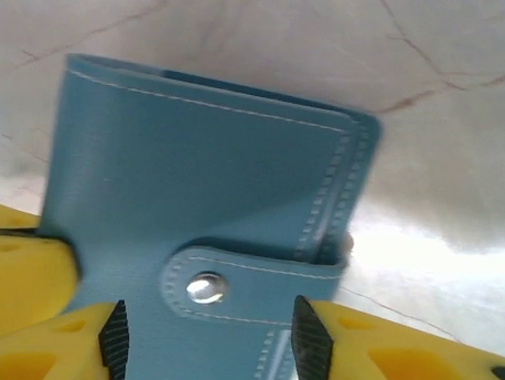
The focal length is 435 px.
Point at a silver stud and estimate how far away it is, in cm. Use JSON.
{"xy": [206, 288], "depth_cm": 11.3}
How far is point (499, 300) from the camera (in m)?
0.11
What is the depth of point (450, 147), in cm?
10.5
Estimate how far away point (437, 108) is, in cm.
10.4
